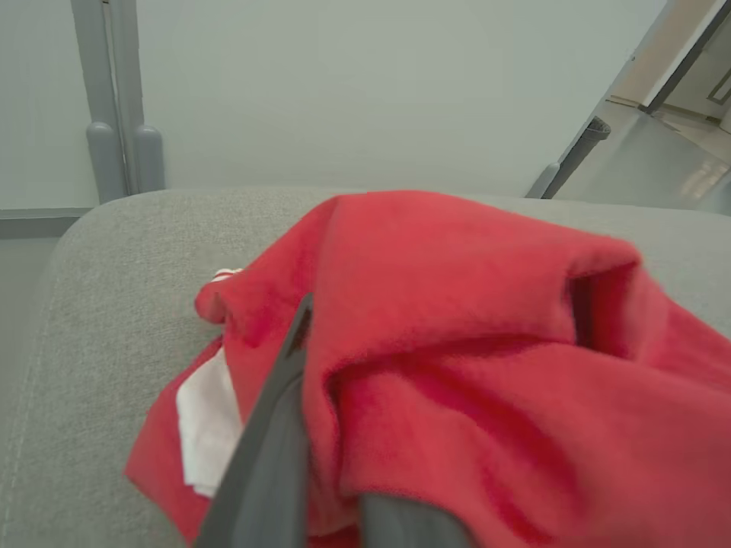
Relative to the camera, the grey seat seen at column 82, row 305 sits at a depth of 21 centimetres.
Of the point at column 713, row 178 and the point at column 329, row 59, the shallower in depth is the point at column 329, row 59.
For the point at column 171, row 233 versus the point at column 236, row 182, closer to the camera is the point at column 171, row 233.
